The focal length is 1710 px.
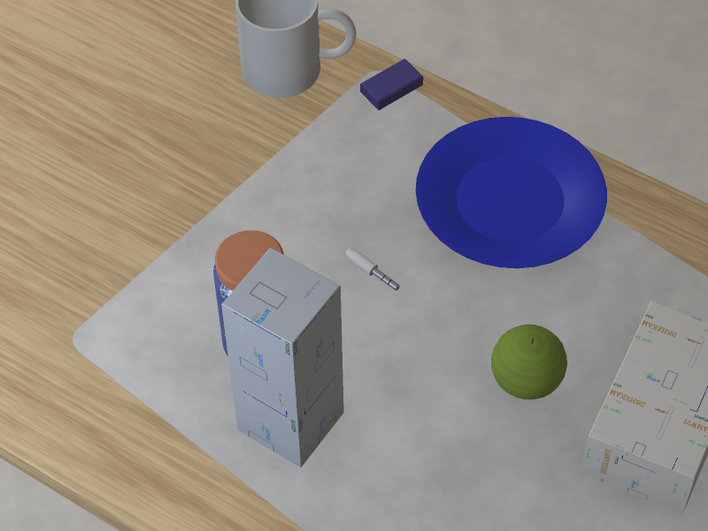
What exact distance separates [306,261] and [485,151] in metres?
0.212

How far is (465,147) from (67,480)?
0.502 m

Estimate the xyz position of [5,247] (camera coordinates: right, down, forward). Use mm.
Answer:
(-328, -17, 1611)

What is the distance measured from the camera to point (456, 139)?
1661 mm

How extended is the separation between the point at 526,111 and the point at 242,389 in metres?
1.333

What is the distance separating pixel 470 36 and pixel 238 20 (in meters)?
1.142

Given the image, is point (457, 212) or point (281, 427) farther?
point (457, 212)

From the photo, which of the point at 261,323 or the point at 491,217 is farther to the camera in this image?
the point at 491,217

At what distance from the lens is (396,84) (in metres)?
1.702

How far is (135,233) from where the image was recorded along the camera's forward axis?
5.313 feet

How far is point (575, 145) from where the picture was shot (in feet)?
5.426

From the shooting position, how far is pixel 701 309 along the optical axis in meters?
1.564

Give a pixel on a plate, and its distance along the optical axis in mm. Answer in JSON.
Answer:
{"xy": [511, 192], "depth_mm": 1637}

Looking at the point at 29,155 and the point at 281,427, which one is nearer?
the point at 281,427

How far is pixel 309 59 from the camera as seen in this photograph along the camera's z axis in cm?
168.8

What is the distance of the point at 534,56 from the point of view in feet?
8.951

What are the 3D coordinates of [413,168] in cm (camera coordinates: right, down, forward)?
(5.8, -9.4, 166.0)

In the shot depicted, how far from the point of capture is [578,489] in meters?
1.459

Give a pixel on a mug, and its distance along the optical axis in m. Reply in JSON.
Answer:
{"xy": [287, 49], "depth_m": 1.657}
